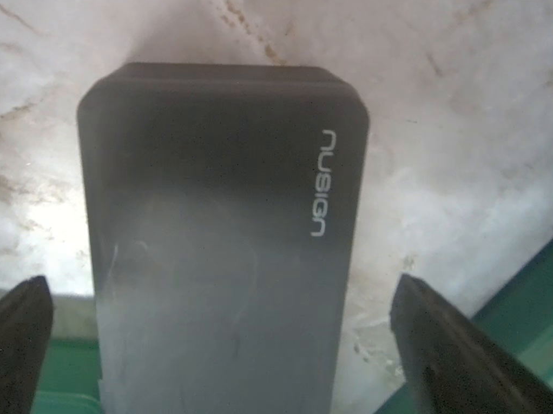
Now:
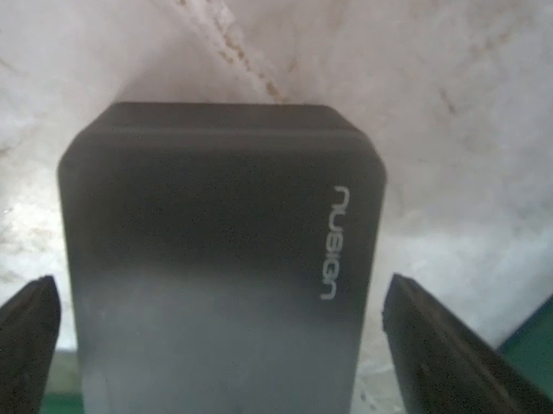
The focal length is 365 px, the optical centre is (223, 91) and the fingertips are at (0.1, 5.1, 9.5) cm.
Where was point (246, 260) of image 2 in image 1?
[244, 198]
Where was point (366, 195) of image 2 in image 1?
[351, 138]
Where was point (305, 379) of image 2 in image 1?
[298, 313]
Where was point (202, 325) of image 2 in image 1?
[204, 259]
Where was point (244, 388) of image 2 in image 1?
[242, 321]
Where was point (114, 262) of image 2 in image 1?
[127, 198]
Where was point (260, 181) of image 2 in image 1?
[256, 125]
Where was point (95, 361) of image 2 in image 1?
[110, 291]
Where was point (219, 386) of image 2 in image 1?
[220, 318]
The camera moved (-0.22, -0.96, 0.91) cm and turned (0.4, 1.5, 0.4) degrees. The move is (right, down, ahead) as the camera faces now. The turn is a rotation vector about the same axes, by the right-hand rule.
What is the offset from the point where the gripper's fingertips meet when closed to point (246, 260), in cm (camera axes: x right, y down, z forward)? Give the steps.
Same point in image 1: (244, 198)
Lens distortion: small
Corrected for the turn = (244, 198) rotated by (-0.4, -1.5, -0.4) degrees = (235, 201)
Shift in y = 201 - 260 = -59 px
Pixels from centre = 201 - 91 = 110 px
Depth = (focal length · move down - pixels from centre · move ahead) / shift = (365 · (-0.96) - 110 · 0.91) / (-59) = (-350.4 - 100.1) / (-59) = -450.5 / (-59) = 7.6 cm
Right of the camera ≈ 0.5 cm
Down from the camera ≈ 3.3 cm
From the fingertips = (right, down, depth) - fingertips = (0.5, 3.3, 7.6) - (0.1, 5.1, 9.5) = (0.4, -1.8, -1.9) cm
Is that point where the fingertips would close? no
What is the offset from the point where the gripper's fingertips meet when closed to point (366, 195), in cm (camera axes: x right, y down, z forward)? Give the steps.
Same point in image 1: (351, 138)
Lens distortion: small
Corrected for the turn = (351, 138) rotated by (-0.4, -1.5, -0.4) degrees = (341, 139)
Shift in y = 139 - 195 = -56 px
Pixels from centre = 139 - 91 = 48 px
Depth = (focal length · move down - pixels from centre · move ahead) / shift = (365 · (-0.96) - 48 · 0.91) / (-56) = (-350.4 - 43.68) / (-56) = -394.08 / (-56) = 7.0 cm
Right of the camera = (x - centre x) · depth / focal length = (366 - 223) · 7.0 / 365 = 2.7 cm
Down from the camera = (y - centre y) · depth / focal length = (195 - 91) · 7.0 / 365 = 2.0 cm
From the fingertips = (right, down, depth) - fingertips = (2.7, 2.0, 7.0) - (0.1, 5.1, 9.5) = (2.6, -3.1, -2.5) cm
Is that point where the fingertips would close? no
